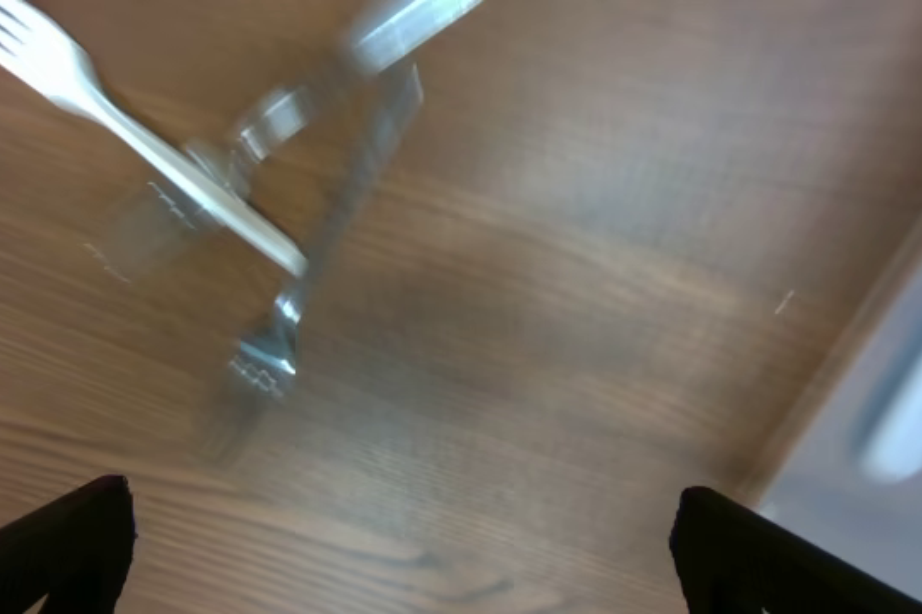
my fingertips and the white fork, less than 330 millimetres apart? Format: JSON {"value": true}
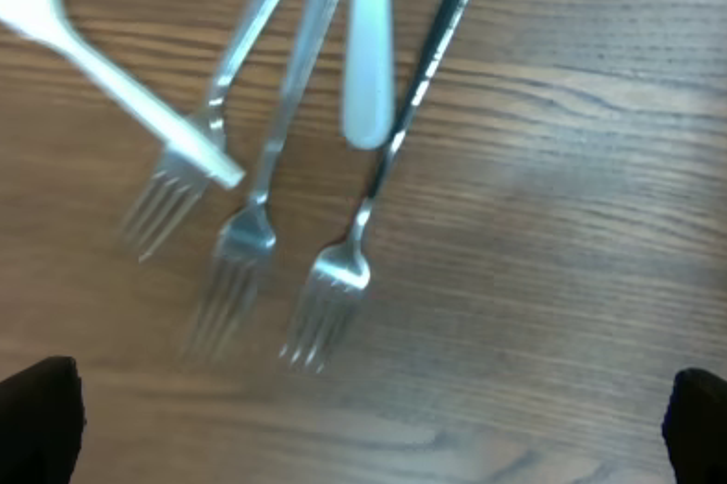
my fingertips and the white plastic utensil at pixel (372,24), less than 100 millimetres apart? Format: JSON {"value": false}
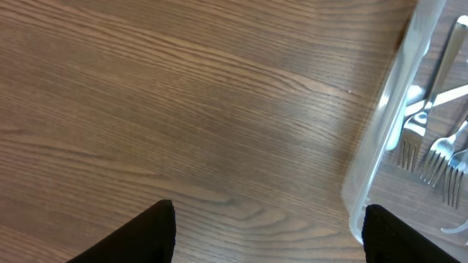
my fingertips and the metal fork at pixel (415,124), less than 500 millimetres apart? Format: JSON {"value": true}
